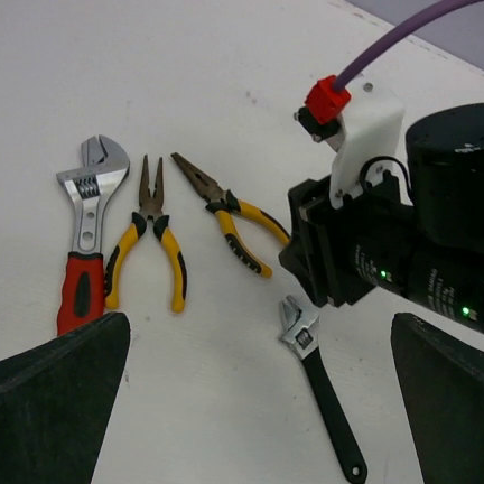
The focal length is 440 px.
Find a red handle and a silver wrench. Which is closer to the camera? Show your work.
Red handle: at (83, 290), depth ≈ 37.1 cm
Silver wrench: at (299, 316), depth ≈ 43.5 cm
Depths: 37.1 < 43.5
Closer to the camera: red handle
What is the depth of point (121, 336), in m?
0.145
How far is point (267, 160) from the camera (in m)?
0.492
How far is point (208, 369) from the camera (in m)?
0.400
